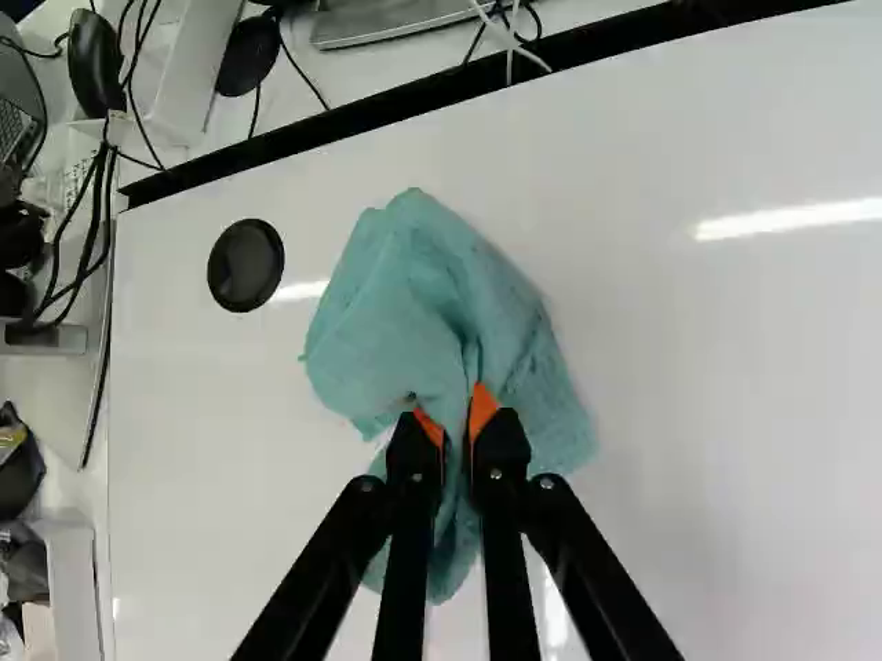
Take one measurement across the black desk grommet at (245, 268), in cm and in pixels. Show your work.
Real span ≈ 8.9 cm
Opposite edges: (245, 219), (245, 311)
Span in pixels = 311 - 219 = 92 px
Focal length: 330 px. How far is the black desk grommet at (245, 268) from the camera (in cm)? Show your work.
Distance from the camera = focal length · real span / span in pixels = 330 · 8.9 / 92 = 31.9 cm
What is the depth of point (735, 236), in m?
0.204
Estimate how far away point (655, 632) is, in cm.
7.8
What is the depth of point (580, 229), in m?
0.230
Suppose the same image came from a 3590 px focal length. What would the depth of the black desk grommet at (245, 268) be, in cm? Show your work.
Distance from the camera = focal length · real span / span in pixels = 3590 · 8.9 / 92 = 347.3 cm
